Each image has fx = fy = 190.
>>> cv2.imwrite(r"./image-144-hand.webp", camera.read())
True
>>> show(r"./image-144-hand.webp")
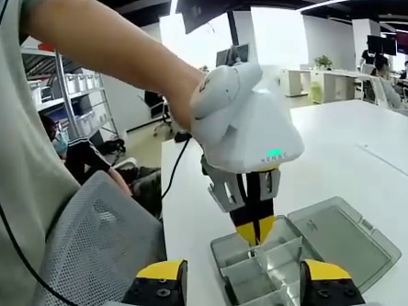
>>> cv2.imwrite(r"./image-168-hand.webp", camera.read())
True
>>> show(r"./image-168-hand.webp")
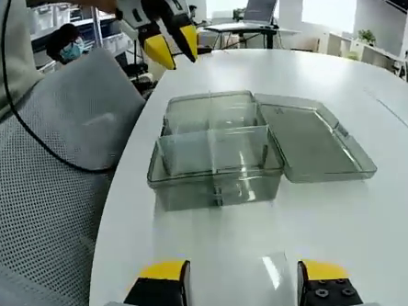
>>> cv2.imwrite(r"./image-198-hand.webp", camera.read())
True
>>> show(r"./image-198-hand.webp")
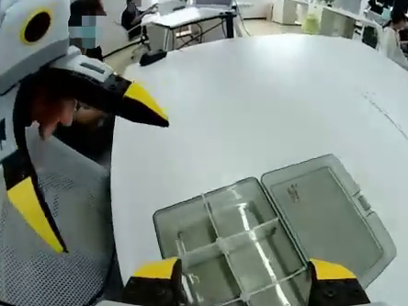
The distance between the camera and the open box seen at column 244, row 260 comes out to 0.6 feet.
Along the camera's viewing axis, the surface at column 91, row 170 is 0.9 feet out.
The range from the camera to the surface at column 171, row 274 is 0.3 feet.
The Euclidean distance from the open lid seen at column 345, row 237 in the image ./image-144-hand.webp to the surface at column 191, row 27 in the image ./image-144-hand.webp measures 4.0 feet.
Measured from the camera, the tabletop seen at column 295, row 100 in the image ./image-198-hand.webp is 1.1 feet away.
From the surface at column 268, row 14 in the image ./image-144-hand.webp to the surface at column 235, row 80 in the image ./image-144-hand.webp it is 17.6 feet.
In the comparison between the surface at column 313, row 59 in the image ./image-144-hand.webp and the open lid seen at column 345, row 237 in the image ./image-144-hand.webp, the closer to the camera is the open lid seen at column 345, row 237 in the image ./image-144-hand.webp.
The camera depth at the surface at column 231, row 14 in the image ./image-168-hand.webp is 7.4 feet.
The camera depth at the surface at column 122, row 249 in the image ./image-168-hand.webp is 0.5 feet.
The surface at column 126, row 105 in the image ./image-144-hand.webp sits 13.8 feet from the camera.
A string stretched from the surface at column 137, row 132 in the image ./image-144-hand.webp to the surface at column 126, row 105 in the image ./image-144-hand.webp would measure 2.3 feet.
